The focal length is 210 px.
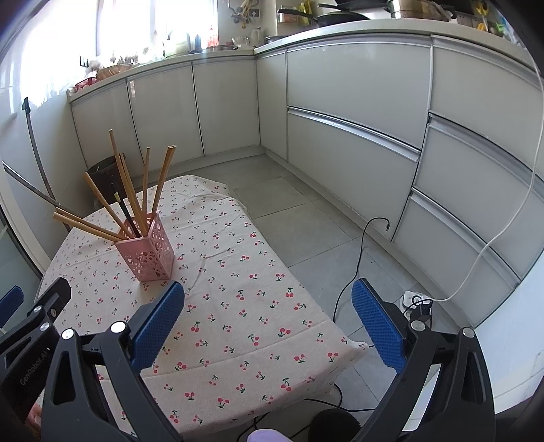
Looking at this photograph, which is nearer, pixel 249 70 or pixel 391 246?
pixel 391 246

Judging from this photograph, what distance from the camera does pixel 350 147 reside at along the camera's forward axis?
2.205 feet

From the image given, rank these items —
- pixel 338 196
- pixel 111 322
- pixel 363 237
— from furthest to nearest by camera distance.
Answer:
1. pixel 338 196
2. pixel 363 237
3. pixel 111 322

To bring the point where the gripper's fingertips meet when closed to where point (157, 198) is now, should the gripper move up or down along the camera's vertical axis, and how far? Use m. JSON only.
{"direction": "up", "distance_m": 0.079}

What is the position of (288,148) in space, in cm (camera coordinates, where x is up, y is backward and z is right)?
(41.9, -108.7, 11.1)

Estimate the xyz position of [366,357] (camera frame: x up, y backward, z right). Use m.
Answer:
(-0.348, -0.425, 0.258)

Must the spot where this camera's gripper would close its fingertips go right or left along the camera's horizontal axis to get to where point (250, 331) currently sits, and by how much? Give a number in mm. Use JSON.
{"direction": "left", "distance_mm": 26}

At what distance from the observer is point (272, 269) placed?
351 millimetres

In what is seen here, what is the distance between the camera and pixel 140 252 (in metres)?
0.289

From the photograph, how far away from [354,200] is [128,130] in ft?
4.194

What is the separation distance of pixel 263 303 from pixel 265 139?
1.234m

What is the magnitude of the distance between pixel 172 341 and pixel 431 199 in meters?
0.650

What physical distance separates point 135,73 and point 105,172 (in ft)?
1.972

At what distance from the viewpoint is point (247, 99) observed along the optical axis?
3.873 feet

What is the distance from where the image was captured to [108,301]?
28.8cm

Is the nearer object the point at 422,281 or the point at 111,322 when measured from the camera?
the point at 111,322

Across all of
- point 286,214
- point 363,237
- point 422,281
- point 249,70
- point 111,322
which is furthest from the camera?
point 249,70

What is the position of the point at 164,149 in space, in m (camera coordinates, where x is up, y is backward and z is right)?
(0.474, -1.146, -0.656)

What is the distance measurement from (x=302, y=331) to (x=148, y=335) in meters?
0.239

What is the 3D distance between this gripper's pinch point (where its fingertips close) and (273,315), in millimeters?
182

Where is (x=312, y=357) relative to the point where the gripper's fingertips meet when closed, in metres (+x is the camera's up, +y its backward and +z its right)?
(-0.136, -0.100, 0.056)

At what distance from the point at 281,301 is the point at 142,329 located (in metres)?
0.258

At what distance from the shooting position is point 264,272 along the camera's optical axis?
0.347m

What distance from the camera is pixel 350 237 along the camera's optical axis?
0.785 m

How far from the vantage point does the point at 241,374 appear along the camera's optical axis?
215 mm

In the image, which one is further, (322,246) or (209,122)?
(209,122)

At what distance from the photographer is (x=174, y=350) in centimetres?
23.6
